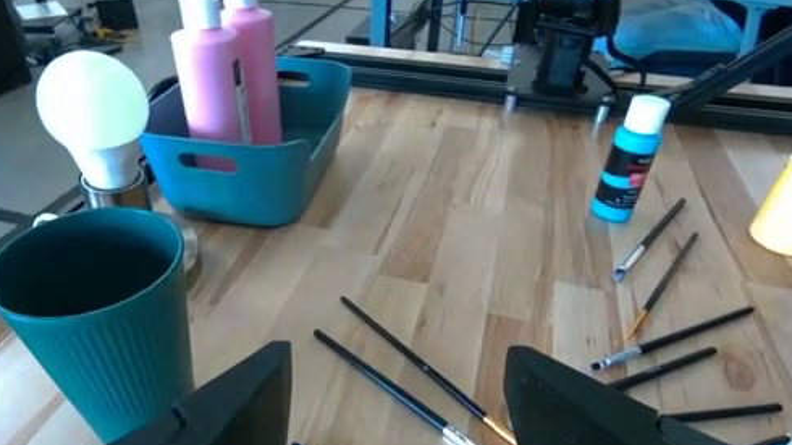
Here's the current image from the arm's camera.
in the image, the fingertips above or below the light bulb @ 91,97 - Below.
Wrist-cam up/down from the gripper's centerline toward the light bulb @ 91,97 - Up.
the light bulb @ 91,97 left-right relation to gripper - Left.
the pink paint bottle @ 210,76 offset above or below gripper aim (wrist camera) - Up 7 centimetres.
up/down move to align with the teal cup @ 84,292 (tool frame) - Down 4 centimetres.
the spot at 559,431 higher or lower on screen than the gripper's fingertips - Lower.
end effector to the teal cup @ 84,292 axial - 15 centimetres.
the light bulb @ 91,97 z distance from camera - 28 centimetres.
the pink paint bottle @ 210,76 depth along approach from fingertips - 30 centimetres.
